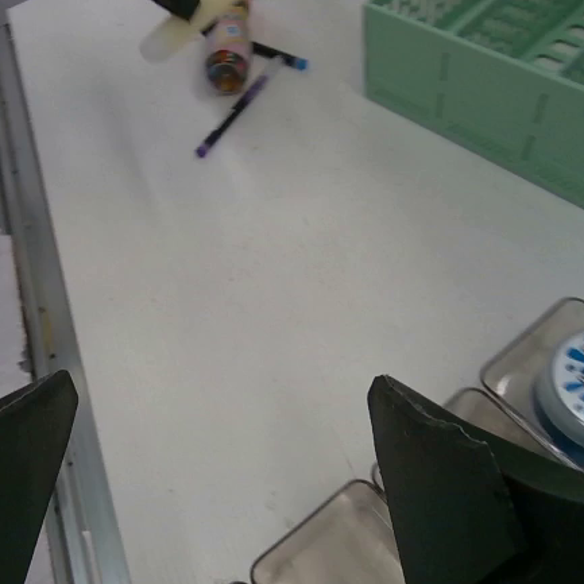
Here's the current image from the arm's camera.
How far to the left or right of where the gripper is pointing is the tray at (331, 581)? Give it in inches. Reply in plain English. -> Around 2.2 inches to the right.
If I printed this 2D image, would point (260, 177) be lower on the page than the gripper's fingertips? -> No.
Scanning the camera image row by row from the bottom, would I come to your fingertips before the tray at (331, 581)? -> No.
